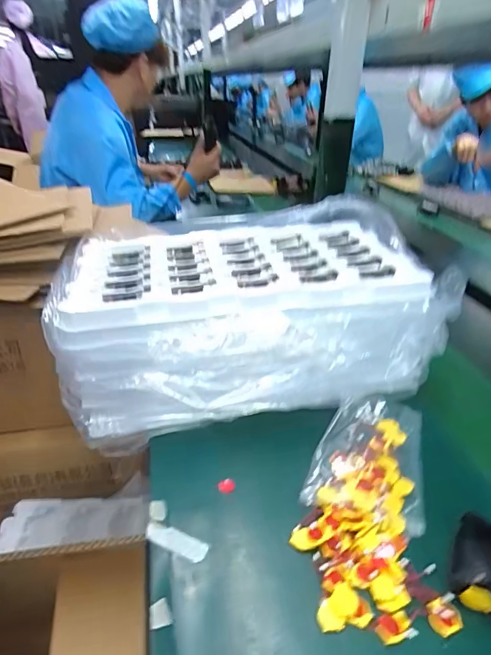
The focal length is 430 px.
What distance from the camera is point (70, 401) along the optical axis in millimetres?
496

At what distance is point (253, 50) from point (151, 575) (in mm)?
1374

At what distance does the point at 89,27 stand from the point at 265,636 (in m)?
1.668

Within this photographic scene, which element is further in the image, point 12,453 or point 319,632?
point 12,453

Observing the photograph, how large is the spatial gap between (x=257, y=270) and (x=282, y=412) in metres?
0.184

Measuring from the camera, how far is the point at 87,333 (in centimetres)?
45.3

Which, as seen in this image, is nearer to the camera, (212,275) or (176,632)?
(176,632)

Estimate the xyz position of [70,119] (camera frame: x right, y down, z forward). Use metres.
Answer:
(-0.482, -0.568, 1.237)

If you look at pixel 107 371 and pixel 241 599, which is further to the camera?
pixel 107 371

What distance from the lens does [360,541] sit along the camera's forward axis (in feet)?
1.199

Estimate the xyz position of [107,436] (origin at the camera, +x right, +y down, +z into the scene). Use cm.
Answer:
(-16.6, 13.2, 50.8)

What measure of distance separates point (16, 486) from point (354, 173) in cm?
183.1

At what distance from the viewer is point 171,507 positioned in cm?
41.4

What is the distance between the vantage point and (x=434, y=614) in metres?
0.313

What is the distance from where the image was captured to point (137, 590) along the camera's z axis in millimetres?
449

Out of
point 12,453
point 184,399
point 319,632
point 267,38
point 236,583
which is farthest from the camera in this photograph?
point 267,38

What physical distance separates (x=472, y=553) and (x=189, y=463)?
292mm

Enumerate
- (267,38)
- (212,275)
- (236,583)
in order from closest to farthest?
(236,583), (212,275), (267,38)

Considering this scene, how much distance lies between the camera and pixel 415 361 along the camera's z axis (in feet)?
1.751

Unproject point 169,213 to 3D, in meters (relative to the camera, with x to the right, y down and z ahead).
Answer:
(-0.230, -0.340, 1.324)

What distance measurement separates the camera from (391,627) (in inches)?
12.32

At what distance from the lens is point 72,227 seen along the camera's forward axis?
0.685 metres

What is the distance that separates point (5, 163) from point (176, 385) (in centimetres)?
232.4
